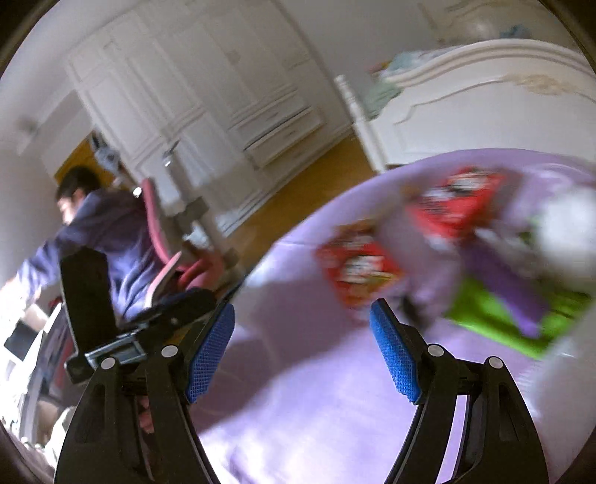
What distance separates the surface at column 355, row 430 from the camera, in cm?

11.7 centimetres.

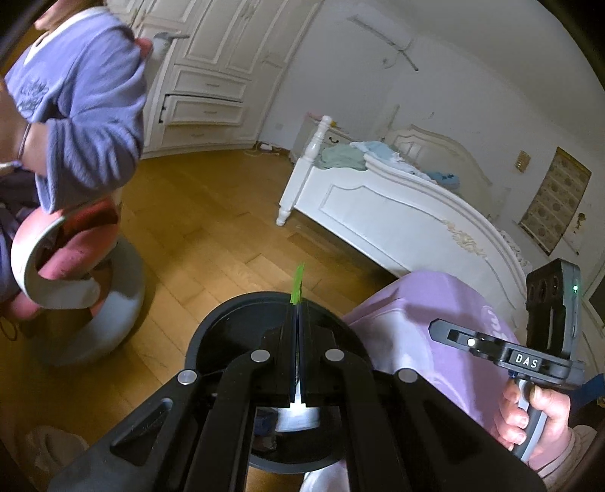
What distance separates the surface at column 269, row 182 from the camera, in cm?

188.8 centimetres.

